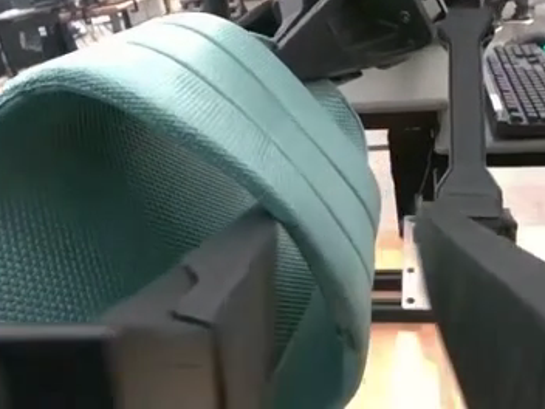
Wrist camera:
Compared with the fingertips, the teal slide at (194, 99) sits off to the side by 3.2 centimetres to the left.
